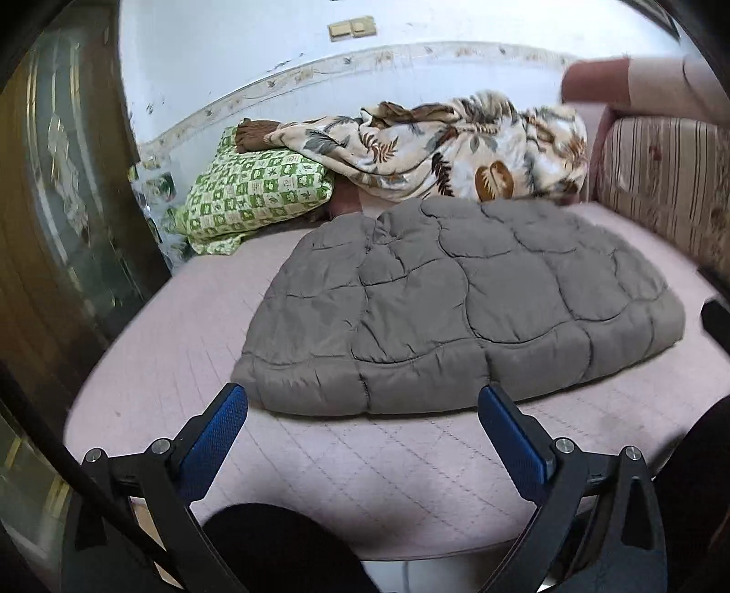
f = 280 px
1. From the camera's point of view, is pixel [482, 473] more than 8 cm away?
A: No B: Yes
B
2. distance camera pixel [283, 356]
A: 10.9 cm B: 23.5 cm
B
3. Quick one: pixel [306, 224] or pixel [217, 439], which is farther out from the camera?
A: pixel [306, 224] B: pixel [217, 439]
A
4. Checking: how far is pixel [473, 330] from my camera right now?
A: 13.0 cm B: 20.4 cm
B
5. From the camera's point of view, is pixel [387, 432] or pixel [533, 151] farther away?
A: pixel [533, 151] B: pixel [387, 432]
A
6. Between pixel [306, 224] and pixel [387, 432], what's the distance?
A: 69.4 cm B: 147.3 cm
A
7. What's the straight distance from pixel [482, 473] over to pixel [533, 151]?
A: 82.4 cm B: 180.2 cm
A
